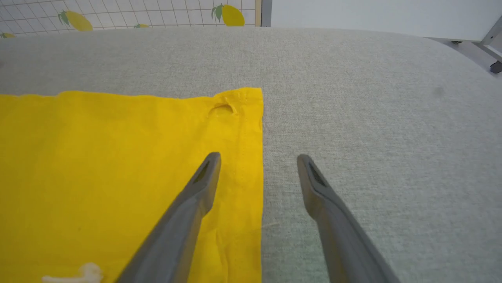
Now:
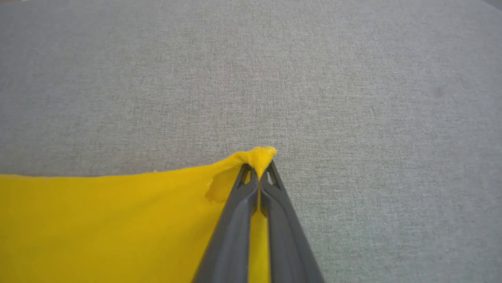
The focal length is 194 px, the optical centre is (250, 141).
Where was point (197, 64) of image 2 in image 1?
[218, 50]
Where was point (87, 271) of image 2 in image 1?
[109, 152]
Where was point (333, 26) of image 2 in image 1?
[314, 38]
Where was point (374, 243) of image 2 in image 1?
[364, 142]
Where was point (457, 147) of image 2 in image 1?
[420, 94]
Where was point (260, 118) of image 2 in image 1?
[263, 73]
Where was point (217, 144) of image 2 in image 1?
[231, 84]
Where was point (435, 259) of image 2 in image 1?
[425, 158]
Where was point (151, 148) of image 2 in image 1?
[180, 85]
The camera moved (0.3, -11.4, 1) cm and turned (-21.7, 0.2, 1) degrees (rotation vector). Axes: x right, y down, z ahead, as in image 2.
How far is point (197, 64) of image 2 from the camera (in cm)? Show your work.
Match in image 1: (218, 50)
Lens distortion: small
With the camera's turn undone = (218, 50) rotated by (21.7, -0.2, -1) degrees = (204, -65)
Shift in y = -65 − 64 = -129 px
Pixels from centre = -65 − 141 = -206 px
Depth = (focal length × move down − pixels from centre × move ahead) / shift = (194 × (-11.4) − (-206) × 1) / (-129) = (-2211.6 − (-206)) / (-129) = -2005.6 / (-129) = 15.5 cm
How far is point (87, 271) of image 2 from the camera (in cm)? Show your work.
Match in image 1: (109, 152)
Lens distortion: too large to triangulate
Estimated depth ≈ 10.8 cm
